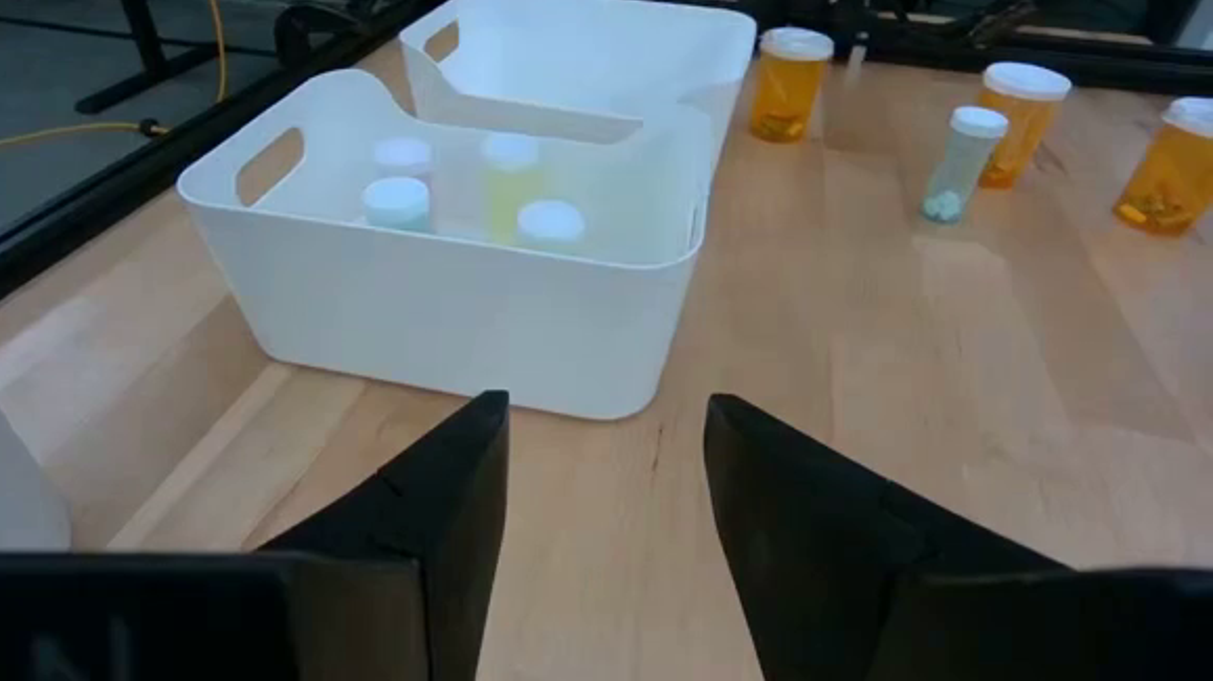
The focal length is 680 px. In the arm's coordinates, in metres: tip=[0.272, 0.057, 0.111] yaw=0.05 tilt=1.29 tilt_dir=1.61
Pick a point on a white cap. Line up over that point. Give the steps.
White cap: at (1019, 80)
Where the gripper would land: below the picture
Offset right in the picture: about 0.270 m
Offset up in the picture: about 0.326 m
Picture right, in the arm's axes = (cos(yaw), sin(yaw)) = (cos(0.05), sin(0.05)) = (0.999, 0.050)
Picture up, in the arm's axes = (-sin(yaw), cos(yaw)) = (-0.050, 0.999)
Move = offset right * picture right + offset up * picture up = 0.270 * (0.999, 0.050) + 0.326 * (-0.050, 0.999) = (0.253, 0.339) m
Goal = tip + move = (0.272, 0.057) + (0.253, 0.339) = (0.525, 0.396) m
Distance to move = sqrt(0.253^2 + 0.339^2) = 0.423 m
Lined up before moving (within 0.02 m)? 0.423 >= 0.02, so no
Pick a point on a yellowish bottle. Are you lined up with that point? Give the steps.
Yellowish bottle: at (512, 154)
Where the gripper would land: below the picture
Offset right in the picture: about -0.026 m
Offset up in the picture: about 0.218 m
Picture right, in the arm's axes = (cos(yaw), sin(yaw)) = (cos(0.05), sin(0.05)) = (0.999, 0.050)
Picture up, in the arm's axes = (-sin(yaw), cos(yaw)) = (-0.050, 0.999)
Move = offset right * picture right + offset up * picture up = -0.026 * (0.999, 0.050) + 0.218 * (-0.050, 0.999) = (-0.037, 0.216) m
Goal = tip + move = (0.272, 0.057) + (-0.037, 0.216) = (0.235, 0.273) m
Distance to move = sqrt((-0.037)^2 + 0.216^2) = 0.219 m
Lined up (within 0.02 m)? 0.219 >= 0.02, so no
